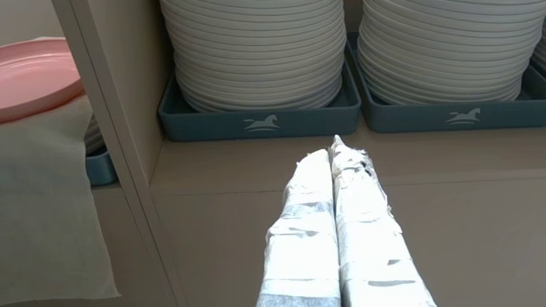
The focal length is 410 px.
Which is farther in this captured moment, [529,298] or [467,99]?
[529,298]

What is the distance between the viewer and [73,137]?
0.472 metres

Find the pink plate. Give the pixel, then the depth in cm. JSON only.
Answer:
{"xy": [2, 81], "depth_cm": 55.3}

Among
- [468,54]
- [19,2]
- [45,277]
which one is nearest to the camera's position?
[468,54]

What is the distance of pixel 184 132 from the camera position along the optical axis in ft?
1.767

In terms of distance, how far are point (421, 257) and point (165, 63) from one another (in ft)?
1.467

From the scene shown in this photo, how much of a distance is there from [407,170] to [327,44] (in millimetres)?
185

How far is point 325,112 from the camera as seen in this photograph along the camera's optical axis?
20.58 inches

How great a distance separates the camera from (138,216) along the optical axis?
510 mm

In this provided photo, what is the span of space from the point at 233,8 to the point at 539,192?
0.430m

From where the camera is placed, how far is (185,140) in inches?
21.48

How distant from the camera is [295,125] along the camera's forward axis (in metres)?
0.534

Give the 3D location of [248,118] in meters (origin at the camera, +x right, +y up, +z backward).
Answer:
(-0.030, 0.044, -0.528)

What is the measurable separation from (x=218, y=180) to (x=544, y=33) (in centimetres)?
50.0

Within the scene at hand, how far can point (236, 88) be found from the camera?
51.7 cm

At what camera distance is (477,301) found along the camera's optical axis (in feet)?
2.094

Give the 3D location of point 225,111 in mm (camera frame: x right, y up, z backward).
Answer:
(-61, 53, -539)

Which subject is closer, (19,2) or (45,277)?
(45,277)
